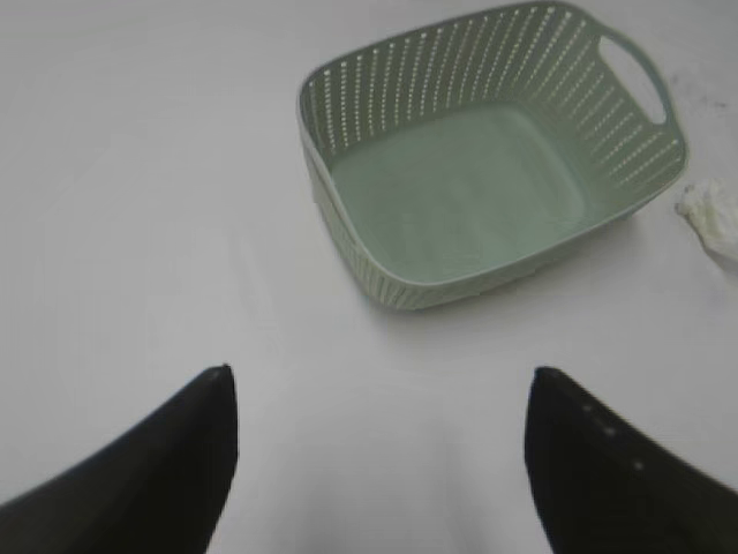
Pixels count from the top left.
How far do I need to slide sideways to line up with the basket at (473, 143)? Reply in plain English. I'd say 7.6 centimetres right.
How far in front of the end effector tip, along its axis, is the basket? Reply in plain English. Around 34.5 centimetres forward.
